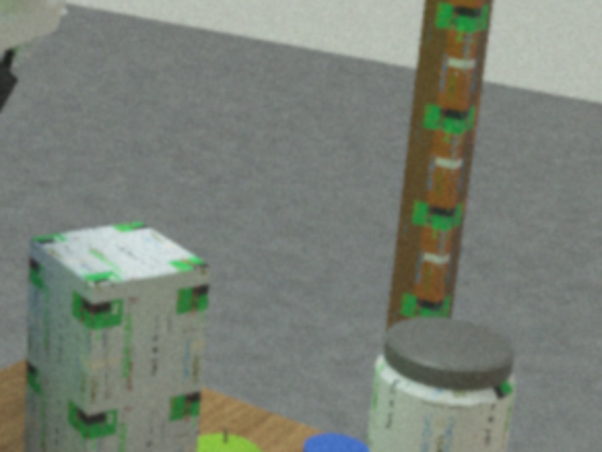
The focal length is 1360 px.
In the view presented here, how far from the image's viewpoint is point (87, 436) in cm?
63.6

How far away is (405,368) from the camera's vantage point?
781 mm

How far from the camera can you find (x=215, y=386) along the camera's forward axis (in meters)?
2.73

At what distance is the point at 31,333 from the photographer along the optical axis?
67.2 centimetres

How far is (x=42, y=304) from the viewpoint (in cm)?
65.8

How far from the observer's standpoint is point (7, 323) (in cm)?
291.8
